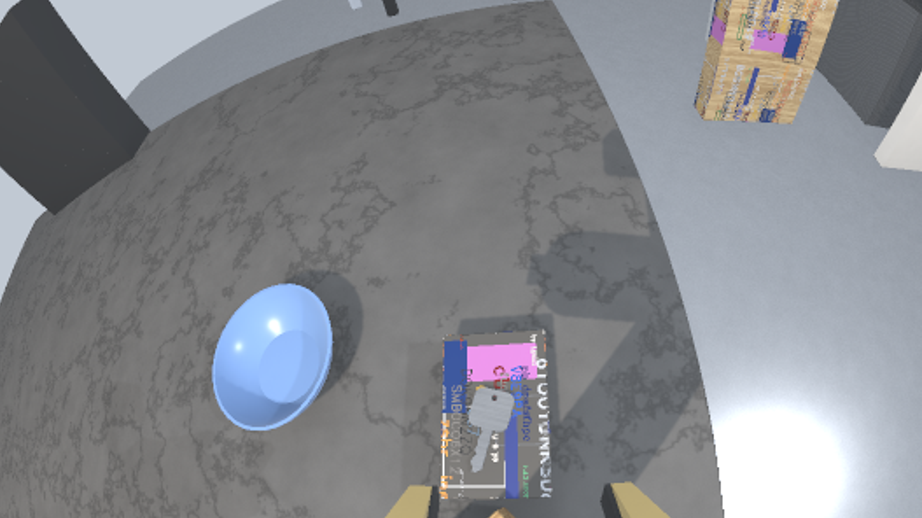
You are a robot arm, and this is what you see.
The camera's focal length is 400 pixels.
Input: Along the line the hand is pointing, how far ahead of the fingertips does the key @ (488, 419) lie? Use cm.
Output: 14 centimeters
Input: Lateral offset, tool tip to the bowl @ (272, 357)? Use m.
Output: 0.20 meters to the left
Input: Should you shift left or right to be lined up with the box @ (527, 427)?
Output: Right
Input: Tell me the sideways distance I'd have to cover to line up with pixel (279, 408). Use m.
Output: 0.18 meters to the left
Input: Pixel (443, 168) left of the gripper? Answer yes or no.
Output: Yes
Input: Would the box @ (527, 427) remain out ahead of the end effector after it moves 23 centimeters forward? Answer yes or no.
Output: No
